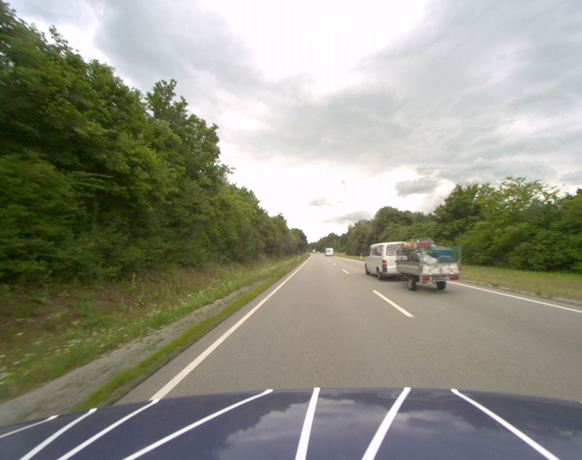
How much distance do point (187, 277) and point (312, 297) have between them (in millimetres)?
7810

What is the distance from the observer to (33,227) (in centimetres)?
725

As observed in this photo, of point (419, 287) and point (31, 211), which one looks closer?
point (31, 211)

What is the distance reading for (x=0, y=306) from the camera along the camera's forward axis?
628 cm

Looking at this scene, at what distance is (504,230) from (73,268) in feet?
102

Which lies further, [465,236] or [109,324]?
[465,236]

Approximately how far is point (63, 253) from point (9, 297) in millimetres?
1669

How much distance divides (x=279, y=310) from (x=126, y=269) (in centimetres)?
597

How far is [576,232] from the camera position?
1769cm

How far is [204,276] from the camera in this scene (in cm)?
1577

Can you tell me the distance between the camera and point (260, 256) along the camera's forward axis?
113 ft

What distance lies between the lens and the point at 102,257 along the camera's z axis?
31.7 feet

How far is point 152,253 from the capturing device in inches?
430

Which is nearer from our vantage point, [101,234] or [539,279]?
[101,234]

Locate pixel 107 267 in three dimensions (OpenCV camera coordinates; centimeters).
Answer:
(-615, 132, 969)

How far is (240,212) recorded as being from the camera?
2426 centimetres

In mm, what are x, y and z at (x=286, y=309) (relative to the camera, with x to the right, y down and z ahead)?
(-85, 2339, 7714)

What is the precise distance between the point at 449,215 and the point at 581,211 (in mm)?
20670

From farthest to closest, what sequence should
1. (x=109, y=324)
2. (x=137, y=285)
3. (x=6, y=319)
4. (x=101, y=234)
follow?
(x=137, y=285), (x=101, y=234), (x=109, y=324), (x=6, y=319)

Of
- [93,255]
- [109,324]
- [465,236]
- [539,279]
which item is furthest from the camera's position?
[465,236]

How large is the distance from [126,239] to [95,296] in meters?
2.02

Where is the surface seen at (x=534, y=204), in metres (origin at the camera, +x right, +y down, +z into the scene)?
(23.69, -2.49, 23.96)

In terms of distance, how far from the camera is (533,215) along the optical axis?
21530 mm
